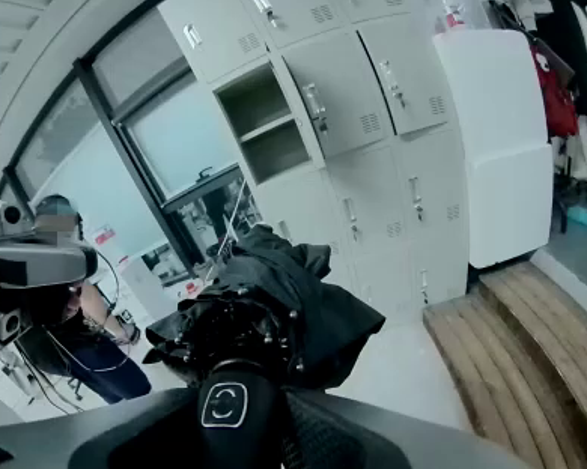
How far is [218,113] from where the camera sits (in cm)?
85.3

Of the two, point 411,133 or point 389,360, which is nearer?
point 411,133

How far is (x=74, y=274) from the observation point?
10.7cm

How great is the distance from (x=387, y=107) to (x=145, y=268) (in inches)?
71.98

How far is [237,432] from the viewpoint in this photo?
0.225ft

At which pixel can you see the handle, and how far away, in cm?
(351, 214), 99.4 cm

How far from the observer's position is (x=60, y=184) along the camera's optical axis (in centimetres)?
169.1

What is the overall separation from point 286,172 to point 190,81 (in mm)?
1139

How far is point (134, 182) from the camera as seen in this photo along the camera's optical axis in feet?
5.27

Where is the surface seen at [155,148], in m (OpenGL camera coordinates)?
(-1.056, 0.742, -1.605)

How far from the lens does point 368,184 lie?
0.95m

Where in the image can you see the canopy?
(288, 295)

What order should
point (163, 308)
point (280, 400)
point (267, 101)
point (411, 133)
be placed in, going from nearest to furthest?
point (280, 400) → point (411, 133) → point (267, 101) → point (163, 308)

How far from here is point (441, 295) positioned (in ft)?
3.68

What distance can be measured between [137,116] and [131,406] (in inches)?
83.01

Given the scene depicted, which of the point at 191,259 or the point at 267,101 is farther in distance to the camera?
the point at 191,259

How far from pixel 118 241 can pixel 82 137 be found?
116.9cm

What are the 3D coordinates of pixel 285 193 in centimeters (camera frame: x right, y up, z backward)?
(-3.2, 17.3, -96.9)

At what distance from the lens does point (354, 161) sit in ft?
3.01
